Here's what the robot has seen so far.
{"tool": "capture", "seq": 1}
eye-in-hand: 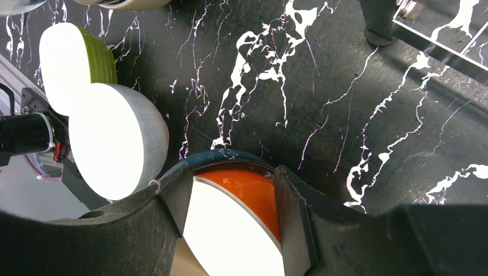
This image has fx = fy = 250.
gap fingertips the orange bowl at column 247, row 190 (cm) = 1.5
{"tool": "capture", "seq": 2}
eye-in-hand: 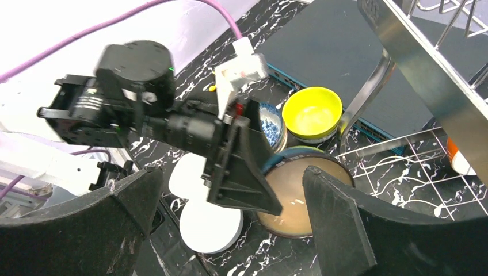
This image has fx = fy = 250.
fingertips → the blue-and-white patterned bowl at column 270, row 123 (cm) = 36.6
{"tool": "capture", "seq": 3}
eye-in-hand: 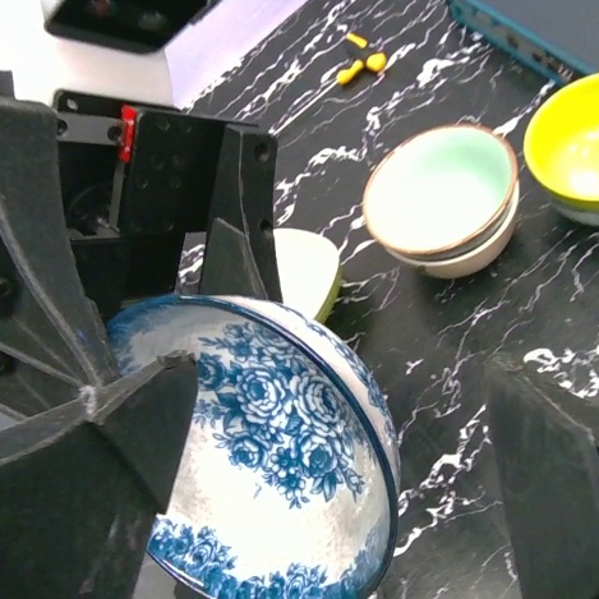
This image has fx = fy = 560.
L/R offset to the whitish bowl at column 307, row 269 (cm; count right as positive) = -3.9
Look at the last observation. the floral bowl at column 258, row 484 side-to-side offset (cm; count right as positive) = -3.4
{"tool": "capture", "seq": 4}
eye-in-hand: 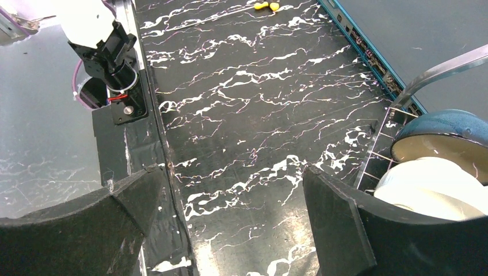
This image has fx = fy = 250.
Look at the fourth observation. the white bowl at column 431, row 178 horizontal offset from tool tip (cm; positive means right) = 21.7
